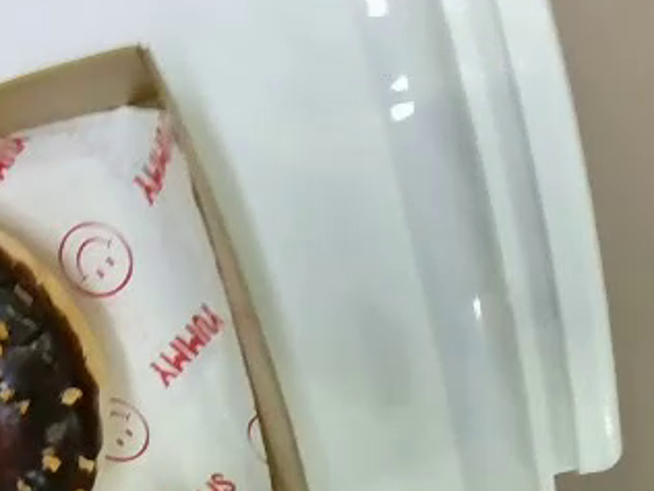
**How far does pixel x=85, y=309 lie from the point of view of this shot? Roughly is fine. Tell me briefly.**
About 162 millimeters.

**how far pixel x=85, y=309 from pixel x=388, y=148
Roughly is fine. Answer in a sentence.**
The distance is about 75 millimeters.

**What's the range from the camera to pixel x=626, y=220? Roughly is fine. Tell me briefly.**
165 millimeters from the camera.

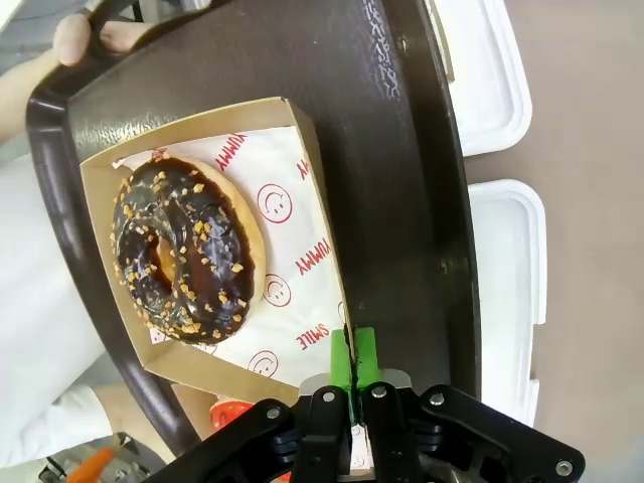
**How far does pixel x=233, y=375 lie from the point of view of this shot? Roughly is fine. Tell me briefly.**
About 189 millimeters.

**how far pixel x=51, y=94 from the nut-topped chocolate donut located at x=181, y=252
Roughly is fine. Answer in a sentence.**
The distance is about 176 millimeters.

**What's the range from the camera to pixel x=217, y=387? Roughly is fine. Tell me briefly.**
186 millimeters from the camera.

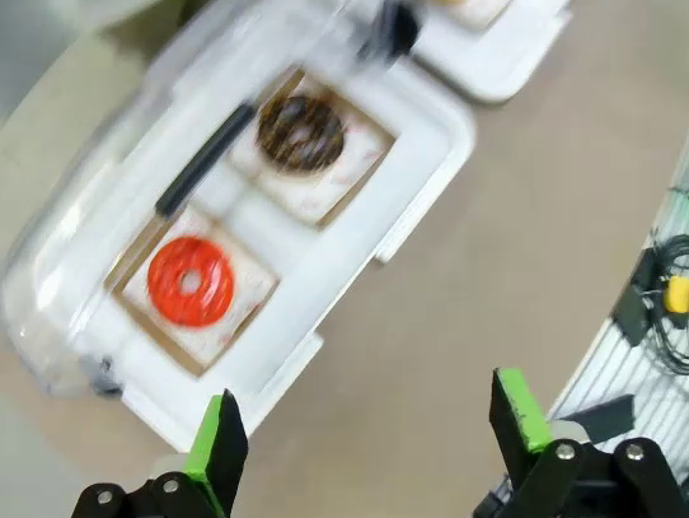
**How far does the red donut located at x=191, y=280 lie from the point of view of this shot? Roughly is fine. Tell me briefly.**
About 436 millimeters.

**how far pixel x=675, y=245 from the chocolate donut located at x=301, y=133
Roughly is fine. Answer in a sentence.**
The distance is about 636 millimeters.

**What's the range from the camera to the chocolate donut located at x=301, y=133? Roughly is fine. Tell me briefly.**
458 millimeters from the camera.

